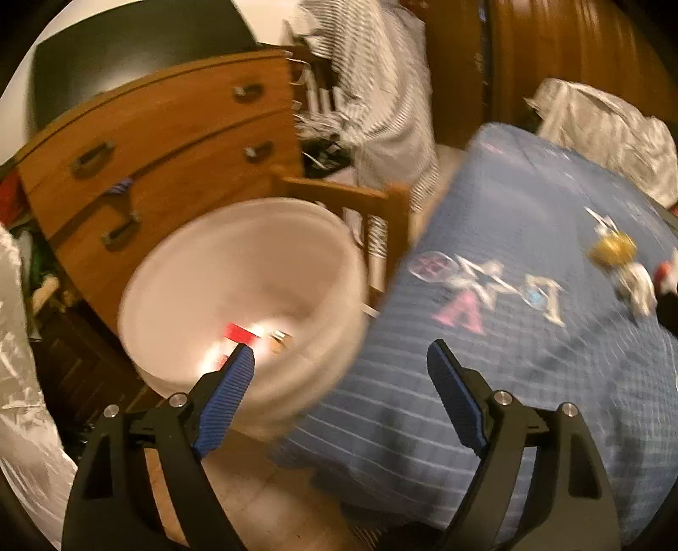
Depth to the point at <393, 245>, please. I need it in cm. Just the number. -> 33.9
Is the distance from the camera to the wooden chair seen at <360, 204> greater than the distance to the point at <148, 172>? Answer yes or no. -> no
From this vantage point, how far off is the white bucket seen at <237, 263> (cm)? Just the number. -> 33.9
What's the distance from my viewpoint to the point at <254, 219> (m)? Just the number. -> 0.315
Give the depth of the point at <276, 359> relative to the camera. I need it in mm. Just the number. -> 144
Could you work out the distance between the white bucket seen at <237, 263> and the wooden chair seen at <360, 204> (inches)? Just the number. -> 7.4
